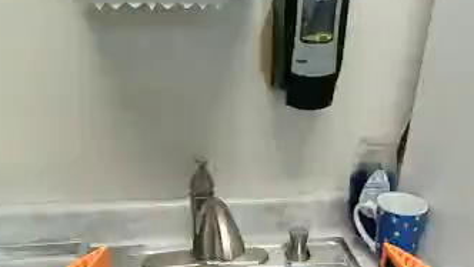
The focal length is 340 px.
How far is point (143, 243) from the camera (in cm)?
76.8
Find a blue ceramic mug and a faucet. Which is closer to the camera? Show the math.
Blue ceramic mug: pixel (399, 212), depth ≈ 62.1 cm
Faucet: pixel (219, 242), depth ≈ 46.9 cm
Comparison: 46.9 < 62.1
Closer: faucet
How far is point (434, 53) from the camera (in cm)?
60.3
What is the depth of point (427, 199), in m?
0.639
